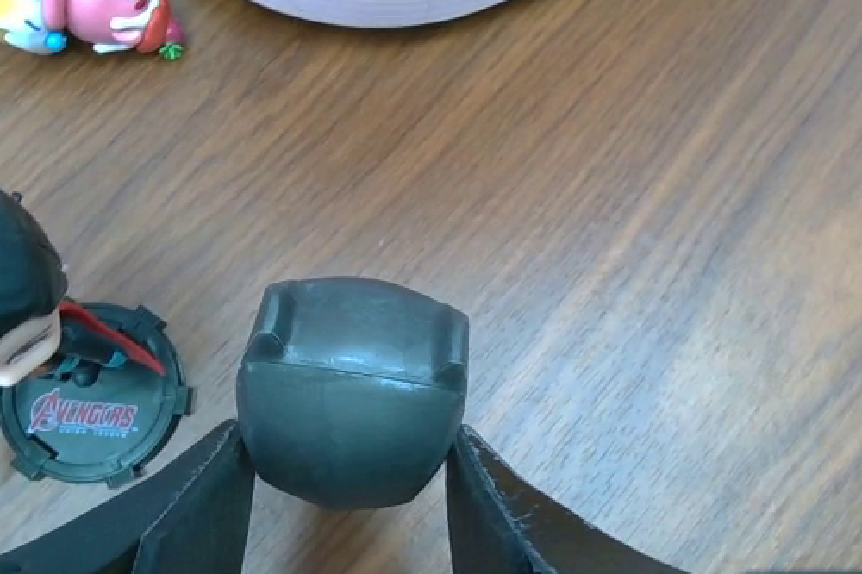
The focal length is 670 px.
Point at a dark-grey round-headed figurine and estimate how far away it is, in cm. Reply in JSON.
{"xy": [354, 362], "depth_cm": 11.3}
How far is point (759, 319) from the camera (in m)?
0.219
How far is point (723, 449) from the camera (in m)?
0.210
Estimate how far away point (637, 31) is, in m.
0.236
